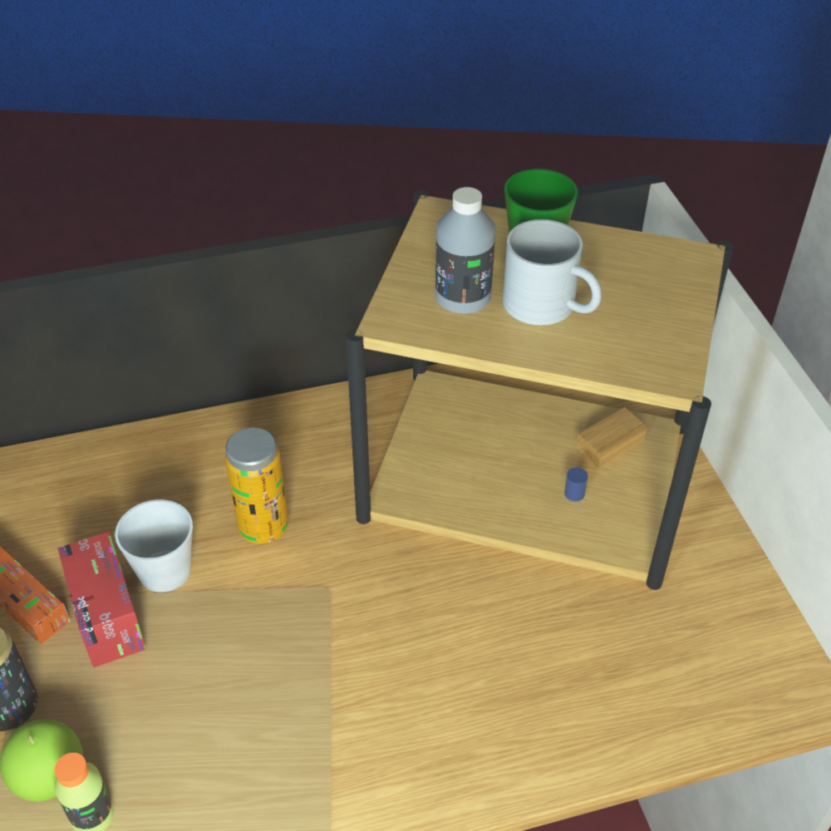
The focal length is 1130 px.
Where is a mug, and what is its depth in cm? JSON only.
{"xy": [545, 283], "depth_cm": 119.6}
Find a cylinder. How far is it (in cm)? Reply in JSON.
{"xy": [576, 484], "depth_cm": 142.9}
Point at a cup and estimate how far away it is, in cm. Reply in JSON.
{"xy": [157, 539], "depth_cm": 140.1}
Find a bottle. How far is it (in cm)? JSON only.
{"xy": [82, 794], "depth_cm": 111.1}
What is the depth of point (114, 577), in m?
1.294
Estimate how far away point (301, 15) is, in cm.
342.1
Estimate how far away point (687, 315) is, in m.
1.250
